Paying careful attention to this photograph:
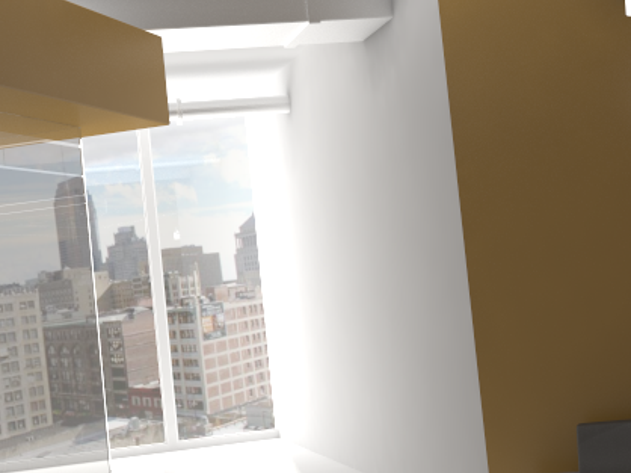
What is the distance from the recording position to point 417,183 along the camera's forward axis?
11.0 meters

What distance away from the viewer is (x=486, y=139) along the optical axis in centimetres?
1002

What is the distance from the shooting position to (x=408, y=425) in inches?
469

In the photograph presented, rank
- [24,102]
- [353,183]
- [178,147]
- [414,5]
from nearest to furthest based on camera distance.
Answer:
[24,102] < [414,5] < [353,183] < [178,147]

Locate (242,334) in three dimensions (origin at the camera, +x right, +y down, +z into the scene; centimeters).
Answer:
(-97, 130, 1780)

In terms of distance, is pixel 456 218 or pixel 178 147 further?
pixel 178 147

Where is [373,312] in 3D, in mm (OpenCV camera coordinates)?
(551, 714, 12702)

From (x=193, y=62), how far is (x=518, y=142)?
564 centimetres

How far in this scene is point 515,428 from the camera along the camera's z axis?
9939mm

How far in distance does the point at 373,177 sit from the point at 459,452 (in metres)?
2.87

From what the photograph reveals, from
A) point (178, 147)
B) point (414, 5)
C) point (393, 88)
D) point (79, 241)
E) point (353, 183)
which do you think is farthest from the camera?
point (178, 147)

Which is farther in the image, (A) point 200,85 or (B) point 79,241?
(A) point 200,85

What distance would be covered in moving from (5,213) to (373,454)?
5.52 meters

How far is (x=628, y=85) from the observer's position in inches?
383

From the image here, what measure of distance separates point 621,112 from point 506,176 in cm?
95

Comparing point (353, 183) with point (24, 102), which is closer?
point (24, 102)

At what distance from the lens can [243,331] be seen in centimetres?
1781

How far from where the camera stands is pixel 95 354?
993 centimetres

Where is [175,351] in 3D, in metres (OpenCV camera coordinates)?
(-1.83, 1.50, 17.59)

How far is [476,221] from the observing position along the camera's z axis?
1004 centimetres

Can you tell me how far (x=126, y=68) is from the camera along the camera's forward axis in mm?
9795

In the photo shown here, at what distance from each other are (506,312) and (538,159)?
1.16 meters

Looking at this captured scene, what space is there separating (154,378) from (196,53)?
5.14 metres
